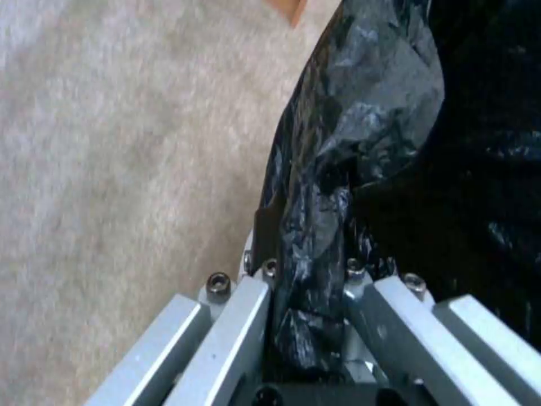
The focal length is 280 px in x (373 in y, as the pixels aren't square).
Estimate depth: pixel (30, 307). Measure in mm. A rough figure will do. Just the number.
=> 272
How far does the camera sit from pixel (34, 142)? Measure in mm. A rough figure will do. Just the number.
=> 318
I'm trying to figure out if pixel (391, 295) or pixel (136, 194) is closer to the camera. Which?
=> pixel (391, 295)
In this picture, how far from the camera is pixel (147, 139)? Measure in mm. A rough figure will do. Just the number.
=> 375
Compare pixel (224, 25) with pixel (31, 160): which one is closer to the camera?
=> pixel (31, 160)
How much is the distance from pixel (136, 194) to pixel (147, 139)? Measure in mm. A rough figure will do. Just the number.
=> 63
